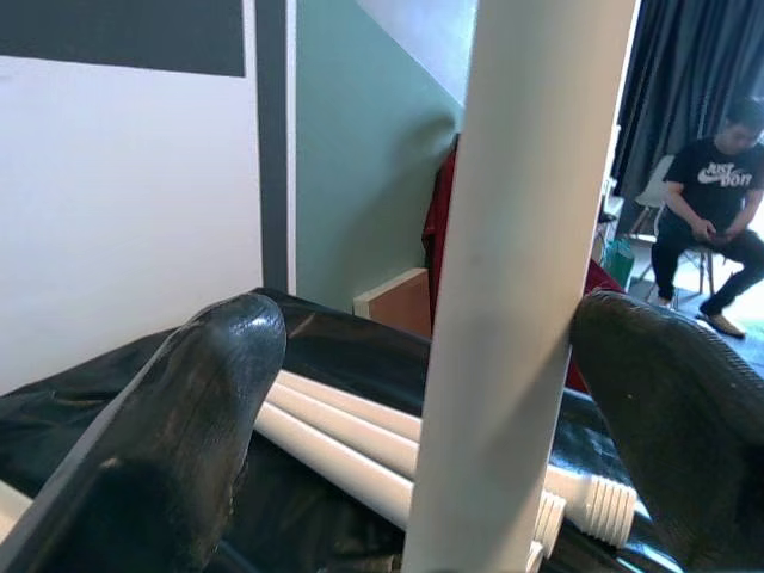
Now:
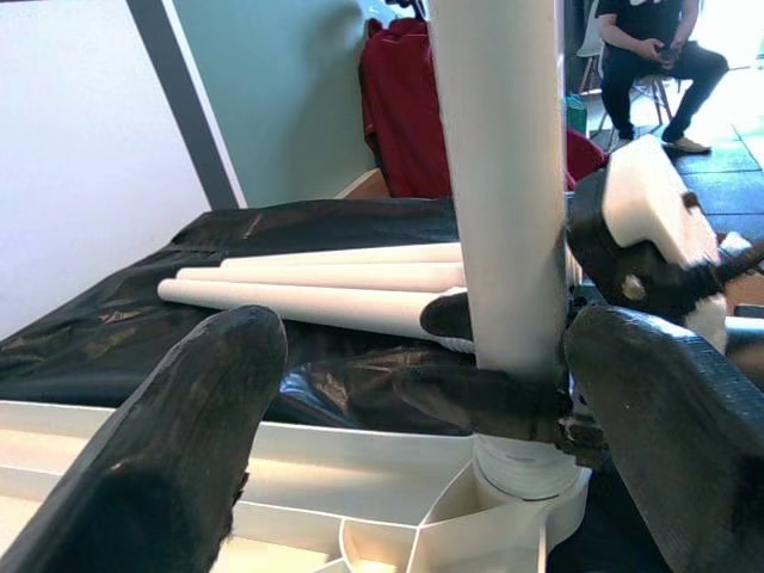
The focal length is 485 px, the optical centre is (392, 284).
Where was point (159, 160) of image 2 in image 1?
[232, 223]
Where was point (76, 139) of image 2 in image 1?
[167, 191]
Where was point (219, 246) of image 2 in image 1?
hidden
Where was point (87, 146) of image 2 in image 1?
[174, 199]
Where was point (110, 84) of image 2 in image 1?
[215, 147]
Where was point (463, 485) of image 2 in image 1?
out of view
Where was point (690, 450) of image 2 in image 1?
on the gripper
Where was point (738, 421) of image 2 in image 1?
on the gripper
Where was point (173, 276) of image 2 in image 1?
hidden
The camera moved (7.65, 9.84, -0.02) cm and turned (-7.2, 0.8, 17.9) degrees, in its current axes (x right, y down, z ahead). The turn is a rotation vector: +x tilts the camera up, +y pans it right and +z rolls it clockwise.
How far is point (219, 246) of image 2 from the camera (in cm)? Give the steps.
Match in image 1: hidden, so can't triangulate
Depth ≈ 68.0 cm
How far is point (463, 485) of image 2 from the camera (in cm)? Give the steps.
Match in image 1: out of view, so can't triangulate
Depth ≈ 22.9 cm
